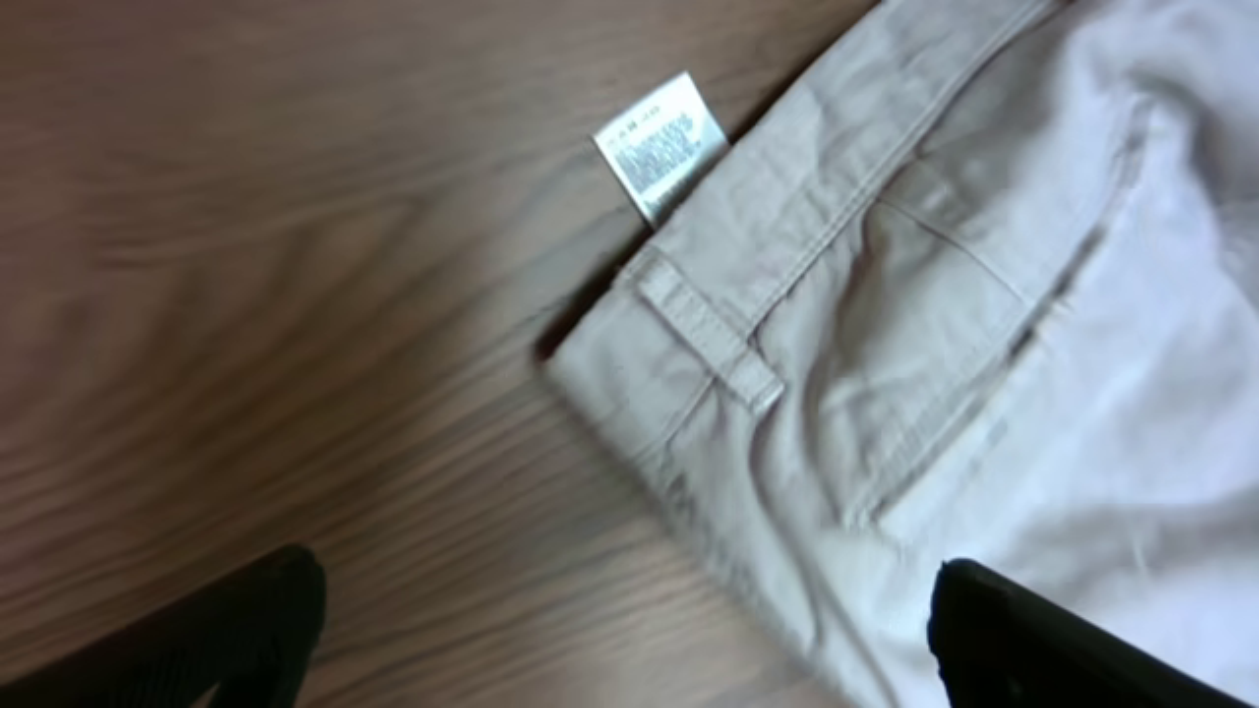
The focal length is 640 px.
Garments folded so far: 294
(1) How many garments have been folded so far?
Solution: 294 garments
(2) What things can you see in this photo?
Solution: A light grey garment with a small tag, a brown wood-grain surface, and two dark gripper tips at the bottom edge.
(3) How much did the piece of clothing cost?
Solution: I can't tell what the clothing cost from the photo.
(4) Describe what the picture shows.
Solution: A pale garment with a belt loop and a tag sticking out of its waistband lies on a brown wood-grain surface, with two dark gripper tips reaching in from the bottom.
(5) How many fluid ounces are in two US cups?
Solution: Two US cups hold 16 US fluid ounces.
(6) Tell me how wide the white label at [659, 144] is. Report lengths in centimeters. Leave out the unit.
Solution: 3.8
